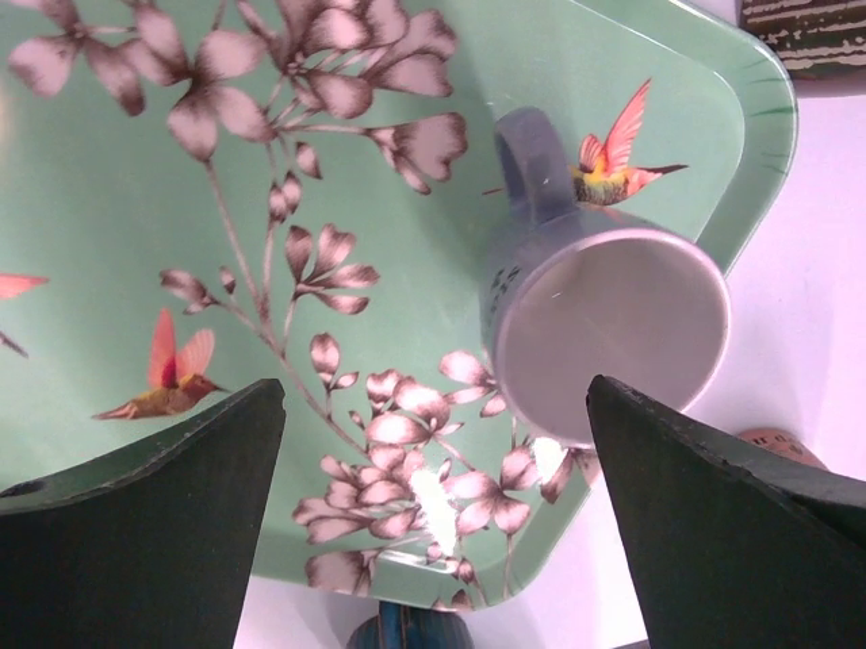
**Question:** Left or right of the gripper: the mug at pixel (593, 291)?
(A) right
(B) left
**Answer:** A

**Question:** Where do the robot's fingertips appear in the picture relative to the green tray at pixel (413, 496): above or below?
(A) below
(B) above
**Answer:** B

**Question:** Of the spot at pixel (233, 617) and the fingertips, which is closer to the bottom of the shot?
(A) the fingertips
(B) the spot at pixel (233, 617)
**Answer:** B

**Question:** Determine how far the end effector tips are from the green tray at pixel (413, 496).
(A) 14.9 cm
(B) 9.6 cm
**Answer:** A

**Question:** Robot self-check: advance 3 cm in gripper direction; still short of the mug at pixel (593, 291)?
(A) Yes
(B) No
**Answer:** A

